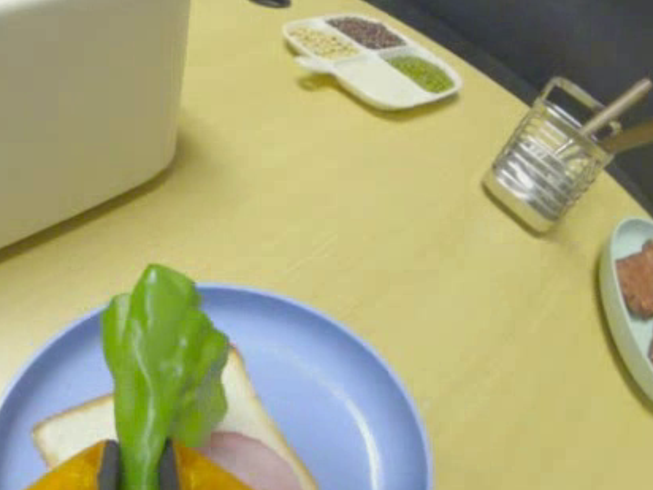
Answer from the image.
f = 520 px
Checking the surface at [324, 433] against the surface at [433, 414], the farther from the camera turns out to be the surface at [433, 414].
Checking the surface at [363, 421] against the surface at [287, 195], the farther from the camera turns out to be the surface at [287, 195].
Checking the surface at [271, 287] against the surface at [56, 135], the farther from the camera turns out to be the surface at [271, 287].
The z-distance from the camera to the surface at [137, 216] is 12 inches.
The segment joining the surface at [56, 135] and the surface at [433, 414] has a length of 10 inches.
